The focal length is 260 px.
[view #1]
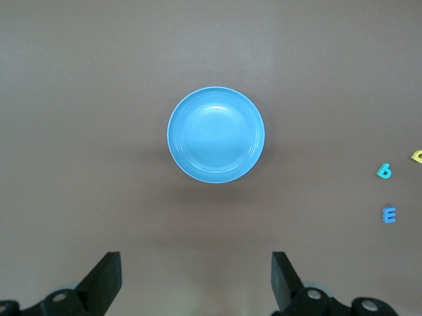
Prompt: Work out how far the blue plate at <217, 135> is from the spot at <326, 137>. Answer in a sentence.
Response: The distance from the blue plate at <217, 135> to the spot at <326, 137> is 23.1 cm.

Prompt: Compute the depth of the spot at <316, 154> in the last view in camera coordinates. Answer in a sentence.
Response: As far as I can tell, the spot at <316, 154> in the last view is 54.8 cm from the camera.

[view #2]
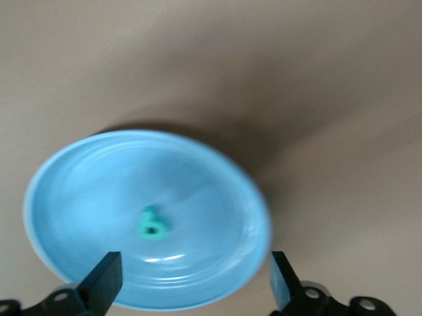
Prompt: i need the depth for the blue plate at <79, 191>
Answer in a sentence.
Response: The blue plate at <79, 191> has a depth from the camera of 20.9 cm.

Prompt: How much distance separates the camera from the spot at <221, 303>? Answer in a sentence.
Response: The spot at <221, 303> has a depth from the camera of 29.4 cm.

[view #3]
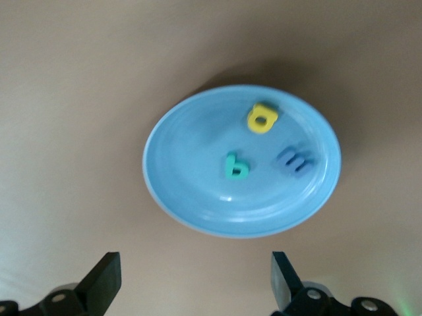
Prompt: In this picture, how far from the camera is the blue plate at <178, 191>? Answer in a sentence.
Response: Looking through the camera, the blue plate at <178, 191> is about 29.3 cm away.

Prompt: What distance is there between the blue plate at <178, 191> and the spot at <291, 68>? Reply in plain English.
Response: Straight-line distance, the blue plate at <178, 191> to the spot at <291, 68>: 17.3 cm.

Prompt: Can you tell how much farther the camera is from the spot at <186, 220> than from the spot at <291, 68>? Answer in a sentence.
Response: The distance from the camera to the spot at <186, 220> exceeds that to the spot at <291, 68> by 9.0 cm.

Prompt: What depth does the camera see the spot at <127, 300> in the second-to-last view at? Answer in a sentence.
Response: Looking through the camera, the spot at <127, 300> in the second-to-last view is about 25.4 cm away.

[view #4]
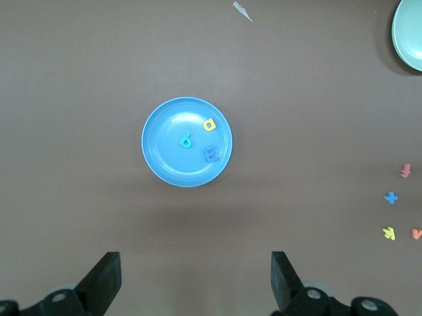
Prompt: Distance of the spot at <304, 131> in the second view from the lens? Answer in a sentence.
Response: The spot at <304, 131> in the second view appears at a camera distance of 19.6 cm.

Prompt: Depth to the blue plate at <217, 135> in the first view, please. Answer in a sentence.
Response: Measured from the camera, the blue plate at <217, 135> in the first view is 53.4 cm away.

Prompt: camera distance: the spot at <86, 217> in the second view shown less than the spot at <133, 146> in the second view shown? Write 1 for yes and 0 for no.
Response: 0

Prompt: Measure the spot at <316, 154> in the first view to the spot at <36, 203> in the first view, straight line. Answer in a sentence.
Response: The 3D distance between the spot at <316, 154> in the first view and the spot at <36, 203> in the first view comes to 64.2 cm.

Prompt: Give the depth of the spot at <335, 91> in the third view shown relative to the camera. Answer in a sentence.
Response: Along the camera's viewing axis, the spot at <335, 91> in the third view shown is 22.5 cm out.

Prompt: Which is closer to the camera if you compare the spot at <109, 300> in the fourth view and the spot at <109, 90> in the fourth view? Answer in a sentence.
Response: Of the spot at <109, 90> in the fourth view and the spot at <109, 300> in the fourth view, the one nearer the lens is the spot at <109, 300> in the fourth view.

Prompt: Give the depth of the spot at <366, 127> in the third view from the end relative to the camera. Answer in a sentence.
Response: The spot at <366, 127> in the third view from the end has a depth from the camera of 19.4 cm.

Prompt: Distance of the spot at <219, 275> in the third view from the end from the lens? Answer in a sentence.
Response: Looking through the camera, the spot at <219, 275> in the third view from the end is about 24.7 cm away.

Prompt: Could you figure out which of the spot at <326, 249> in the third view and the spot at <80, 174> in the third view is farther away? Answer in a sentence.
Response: From the camera's viewpoint, the farther of the spot at <326, 249> in the third view and the spot at <80, 174> in the third view is the spot at <326, 249> in the third view.

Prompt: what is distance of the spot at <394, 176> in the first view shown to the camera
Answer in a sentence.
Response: The distance between the lens and the spot at <394, 176> in the first view shown is 55.8 cm.

